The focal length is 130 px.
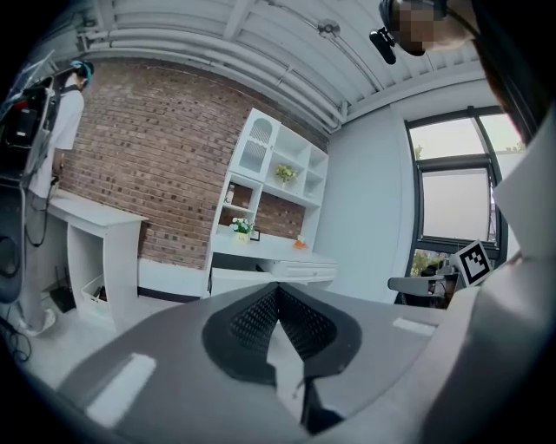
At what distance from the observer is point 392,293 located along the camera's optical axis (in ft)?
2.696

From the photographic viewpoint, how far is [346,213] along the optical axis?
1442 millimetres

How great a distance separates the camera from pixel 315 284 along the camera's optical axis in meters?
1.010

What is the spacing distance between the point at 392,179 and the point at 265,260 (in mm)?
1434

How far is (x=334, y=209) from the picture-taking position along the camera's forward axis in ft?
5.257

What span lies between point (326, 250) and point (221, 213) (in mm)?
1270

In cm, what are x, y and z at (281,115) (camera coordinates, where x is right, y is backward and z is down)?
(3.9, -147.9, -137.7)

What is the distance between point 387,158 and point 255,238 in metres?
1.660

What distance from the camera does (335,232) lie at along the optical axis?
1499mm

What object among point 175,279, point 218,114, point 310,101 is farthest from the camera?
point 310,101

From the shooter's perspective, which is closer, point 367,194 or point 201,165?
point 201,165

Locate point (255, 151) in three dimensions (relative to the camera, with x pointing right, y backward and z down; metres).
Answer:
(-0.187, -1.025, -0.572)

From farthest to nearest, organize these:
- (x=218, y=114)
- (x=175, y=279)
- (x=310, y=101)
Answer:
(x=310, y=101), (x=218, y=114), (x=175, y=279)

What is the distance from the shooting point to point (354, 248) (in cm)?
124.6

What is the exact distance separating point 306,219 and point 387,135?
1450 millimetres

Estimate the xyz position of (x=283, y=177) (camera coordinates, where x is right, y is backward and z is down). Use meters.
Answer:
(0.058, -1.336, -0.438)

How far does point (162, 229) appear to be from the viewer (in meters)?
0.938

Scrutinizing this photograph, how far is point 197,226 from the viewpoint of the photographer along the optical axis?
43.47 inches

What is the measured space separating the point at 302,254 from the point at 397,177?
4.010ft

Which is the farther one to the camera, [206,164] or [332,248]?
[332,248]

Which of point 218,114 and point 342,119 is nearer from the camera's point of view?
point 218,114

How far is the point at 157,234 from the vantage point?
0.917 meters

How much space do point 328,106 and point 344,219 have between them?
4.740 ft
